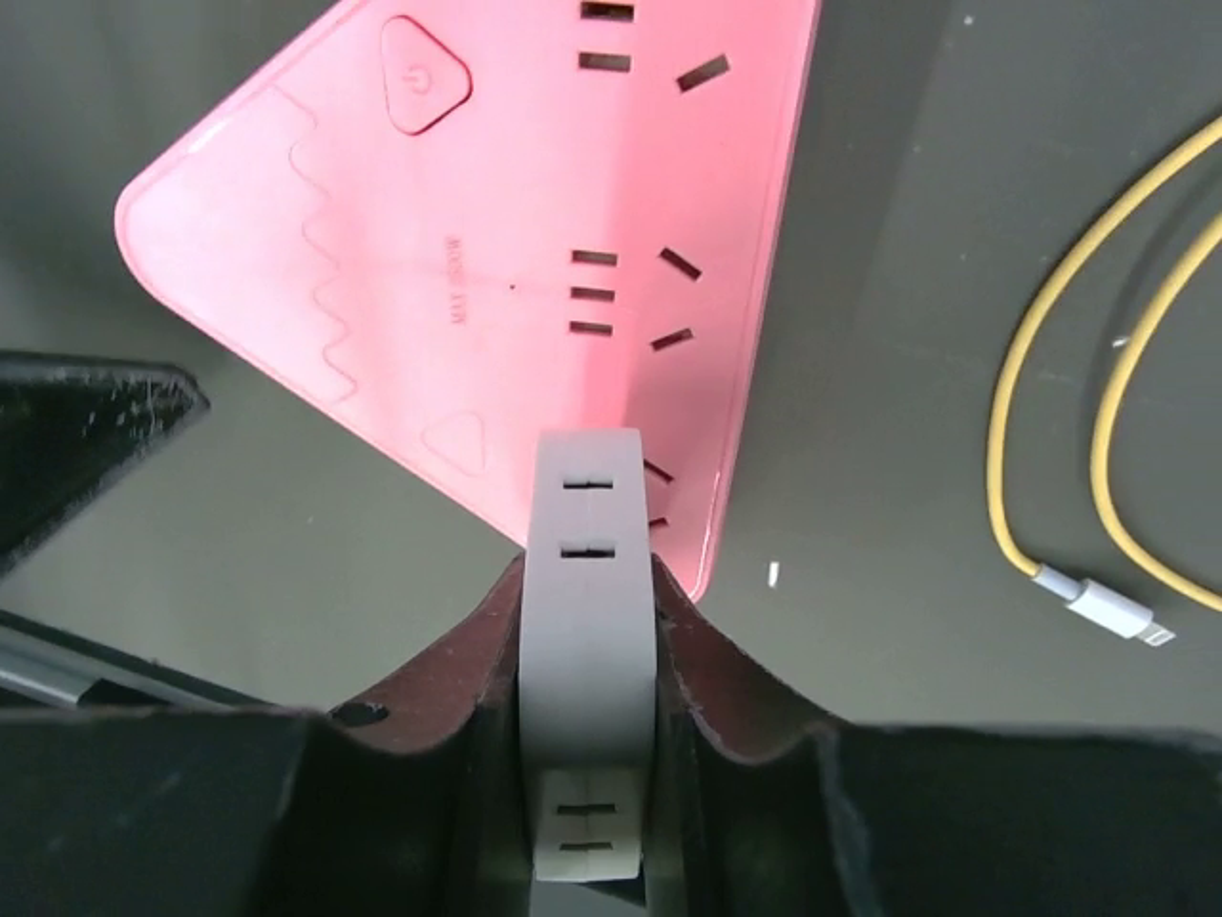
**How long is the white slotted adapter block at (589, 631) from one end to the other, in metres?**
It's about 0.066 metres long.

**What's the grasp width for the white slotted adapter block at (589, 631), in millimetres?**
I'd put it at 17 millimetres.

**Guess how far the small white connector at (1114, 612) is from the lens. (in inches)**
I'd estimate 6.4 inches.

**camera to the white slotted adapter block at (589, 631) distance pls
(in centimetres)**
Close to 9.5 centimetres.

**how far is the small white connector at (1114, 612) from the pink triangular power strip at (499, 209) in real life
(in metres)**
Best guess: 0.155 metres.

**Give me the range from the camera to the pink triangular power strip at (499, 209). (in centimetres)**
The depth is 12.2 centimetres.

